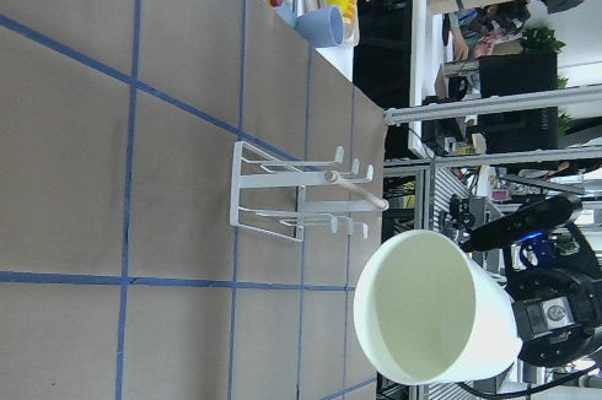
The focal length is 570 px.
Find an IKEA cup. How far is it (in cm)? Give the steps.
Location: (410, 345)
Edges: (355, 327), (503, 290)
Apparent size = sqrt((503 - 355)^2 + (327 - 290)^2) = 153 px
Real size ≈ 9.9 cm
Depth = focal length * real size / apparent size = 570 * 9.9 / 153 = 36.9 cm
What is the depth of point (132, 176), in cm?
68.5
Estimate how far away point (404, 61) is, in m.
2.19
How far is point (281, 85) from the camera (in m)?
1.02
